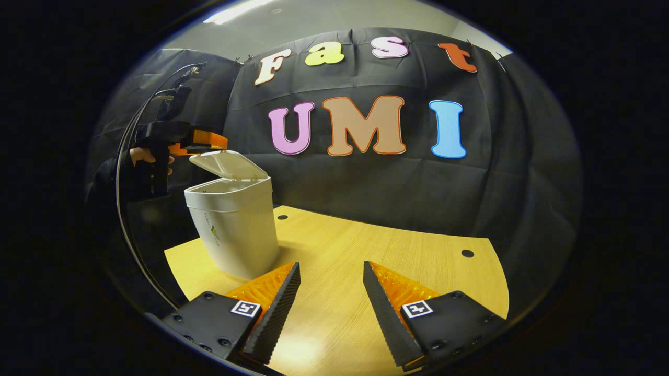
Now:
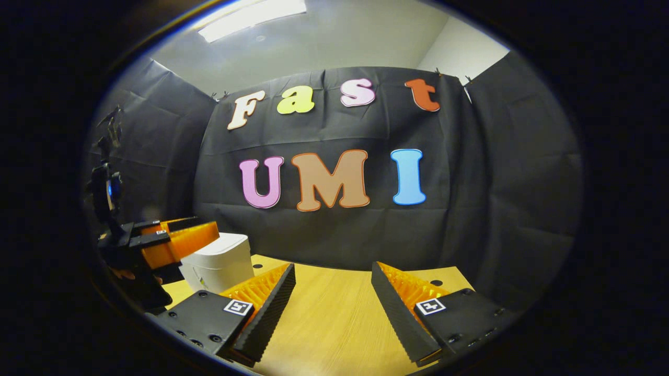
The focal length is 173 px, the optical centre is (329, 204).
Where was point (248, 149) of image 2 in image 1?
[276, 98]
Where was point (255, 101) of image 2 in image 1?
[281, 58]
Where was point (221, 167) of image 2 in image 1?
[249, 119]
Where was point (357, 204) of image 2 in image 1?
[393, 152]
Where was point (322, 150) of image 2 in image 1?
[355, 95]
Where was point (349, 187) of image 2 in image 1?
[385, 132]
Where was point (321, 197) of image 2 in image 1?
[353, 141]
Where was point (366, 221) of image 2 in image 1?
[401, 171]
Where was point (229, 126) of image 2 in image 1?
[256, 82]
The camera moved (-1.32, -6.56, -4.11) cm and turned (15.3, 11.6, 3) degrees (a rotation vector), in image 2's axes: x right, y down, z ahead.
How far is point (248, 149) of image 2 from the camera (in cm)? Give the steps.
In image 1: (276, 98)
Lens distortion: too large to triangulate
Depth by eye ≈ 85.6 cm
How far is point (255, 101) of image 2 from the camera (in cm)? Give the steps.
In image 1: (281, 58)
Lens distortion: too large to triangulate
Depth by eye ≈ 84.1 cm
